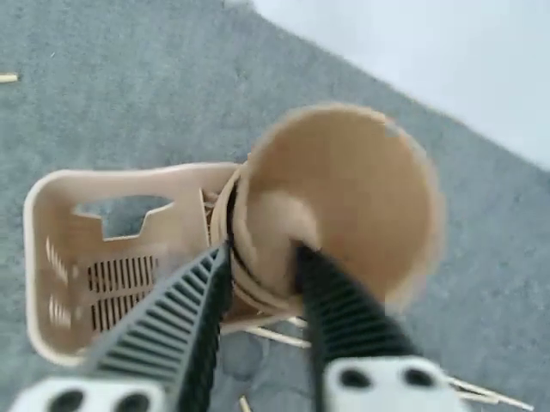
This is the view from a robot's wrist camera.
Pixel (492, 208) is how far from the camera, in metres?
0.424 metres
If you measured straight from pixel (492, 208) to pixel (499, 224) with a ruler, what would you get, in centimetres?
1.9 centimetres
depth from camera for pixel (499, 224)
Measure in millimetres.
424 millimetres
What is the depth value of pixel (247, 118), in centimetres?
35.2 centimetres
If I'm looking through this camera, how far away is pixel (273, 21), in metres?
0.374 metres
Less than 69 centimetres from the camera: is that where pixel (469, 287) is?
yep
